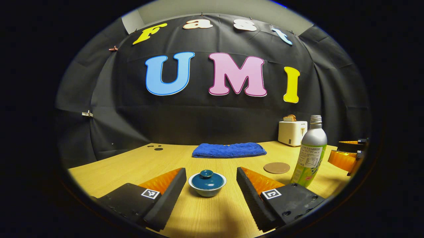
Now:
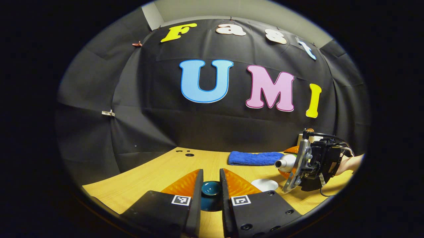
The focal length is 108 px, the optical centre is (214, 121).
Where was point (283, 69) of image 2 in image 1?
[250, 54]
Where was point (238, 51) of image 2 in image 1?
[202, 41]
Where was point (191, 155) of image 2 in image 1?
[159, 149]
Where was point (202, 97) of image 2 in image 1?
[164, 89]
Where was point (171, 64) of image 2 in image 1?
[139, 63]
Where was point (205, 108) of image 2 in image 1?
[169, 100]
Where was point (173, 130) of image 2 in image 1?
[143, 126]
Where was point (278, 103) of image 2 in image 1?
[246, 88]
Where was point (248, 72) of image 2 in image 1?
[210, 60]
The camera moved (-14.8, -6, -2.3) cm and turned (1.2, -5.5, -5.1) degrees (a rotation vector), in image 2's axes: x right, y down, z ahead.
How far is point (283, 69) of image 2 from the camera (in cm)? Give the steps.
In image 1: (250, 54)
Lens distortion: too large to triangulate
Estimated depth ≈ 58.7 cm
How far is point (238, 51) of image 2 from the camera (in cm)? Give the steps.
In image 1: (202, 41)
Lens distortion: too large to triangulate
Estimated depth ≈ 58.9 cm
